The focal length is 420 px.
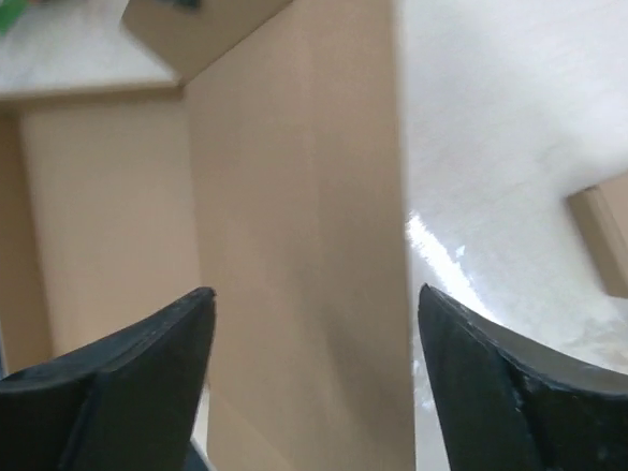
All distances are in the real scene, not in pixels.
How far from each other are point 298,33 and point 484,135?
0.26 meters

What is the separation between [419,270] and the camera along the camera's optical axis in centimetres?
39.2

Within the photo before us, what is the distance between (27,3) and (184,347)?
1.845 ft

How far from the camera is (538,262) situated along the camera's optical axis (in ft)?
1.22

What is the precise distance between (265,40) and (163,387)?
17.7 centimetres

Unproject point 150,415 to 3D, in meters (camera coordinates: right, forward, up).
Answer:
(-0.036, 0.091, -0.039)

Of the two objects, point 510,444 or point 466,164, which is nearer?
point 510,444

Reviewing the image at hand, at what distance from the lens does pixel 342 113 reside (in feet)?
0.59

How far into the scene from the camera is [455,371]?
0.11 m

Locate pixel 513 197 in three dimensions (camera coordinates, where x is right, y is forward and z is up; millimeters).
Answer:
(181, 380, 34)

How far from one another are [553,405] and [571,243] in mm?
361

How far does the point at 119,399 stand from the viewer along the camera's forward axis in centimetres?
7.8

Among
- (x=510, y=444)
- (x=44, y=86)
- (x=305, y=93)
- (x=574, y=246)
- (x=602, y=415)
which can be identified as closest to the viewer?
(x=602, y=415)

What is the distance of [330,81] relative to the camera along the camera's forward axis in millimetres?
180

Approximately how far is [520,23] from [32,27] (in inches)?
21.29

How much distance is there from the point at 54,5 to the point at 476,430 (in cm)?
61.8

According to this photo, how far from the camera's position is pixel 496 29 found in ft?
1.30

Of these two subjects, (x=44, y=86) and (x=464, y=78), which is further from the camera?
(x=44, y=86)

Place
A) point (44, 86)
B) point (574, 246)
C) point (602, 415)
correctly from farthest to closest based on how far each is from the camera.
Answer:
point (44, 86)
point (574, 246)
point (602, 415)

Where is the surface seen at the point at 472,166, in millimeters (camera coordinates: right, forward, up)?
(147, 390, 64)

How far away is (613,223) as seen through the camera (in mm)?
316

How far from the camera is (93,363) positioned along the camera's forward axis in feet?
0.26

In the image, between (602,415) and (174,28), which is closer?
(602,415)
